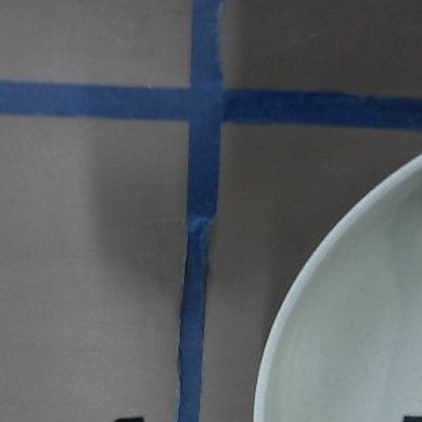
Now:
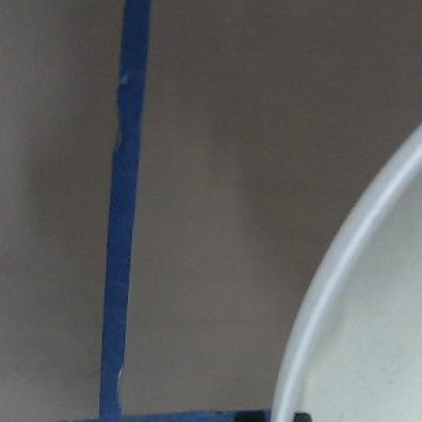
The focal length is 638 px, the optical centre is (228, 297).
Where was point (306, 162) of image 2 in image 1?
out of view
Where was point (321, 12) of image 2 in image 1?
out of view
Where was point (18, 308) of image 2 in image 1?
out of view
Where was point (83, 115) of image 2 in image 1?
out of view
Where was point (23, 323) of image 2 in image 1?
out of view
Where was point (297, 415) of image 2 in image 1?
on the gripper
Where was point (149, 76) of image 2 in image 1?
out of view
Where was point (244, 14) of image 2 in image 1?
out of view
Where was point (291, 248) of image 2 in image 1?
out of view
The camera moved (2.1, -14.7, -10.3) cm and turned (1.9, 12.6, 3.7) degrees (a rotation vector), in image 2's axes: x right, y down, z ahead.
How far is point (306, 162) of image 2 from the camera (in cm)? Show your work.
In image 1: out of view, so can't triangulate
Depth by eye ≈ 27.1 cm
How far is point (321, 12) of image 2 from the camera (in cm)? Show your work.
In image 1: out of view, so can't triangulate
Depth by eye ≈ 25.2 cm
